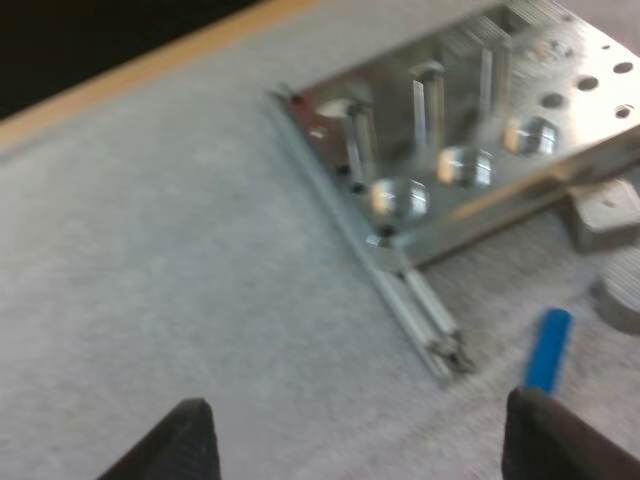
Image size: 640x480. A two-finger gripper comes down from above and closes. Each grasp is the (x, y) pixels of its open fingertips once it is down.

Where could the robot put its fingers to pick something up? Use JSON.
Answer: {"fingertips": [[392, 105], [466, 115]]}

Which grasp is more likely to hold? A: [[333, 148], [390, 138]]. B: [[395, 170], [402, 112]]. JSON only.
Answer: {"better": "A", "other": "misses"}

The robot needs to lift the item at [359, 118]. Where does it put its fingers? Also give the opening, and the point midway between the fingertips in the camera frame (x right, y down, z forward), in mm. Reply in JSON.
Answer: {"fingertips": [[318, 152], [405, 133]], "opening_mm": 63, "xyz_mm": [20, -76, 431]}

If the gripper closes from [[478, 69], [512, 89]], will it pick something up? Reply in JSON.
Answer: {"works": true}

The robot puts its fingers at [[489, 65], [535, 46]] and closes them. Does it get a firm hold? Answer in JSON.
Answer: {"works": false, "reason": "finger_hits_object"}

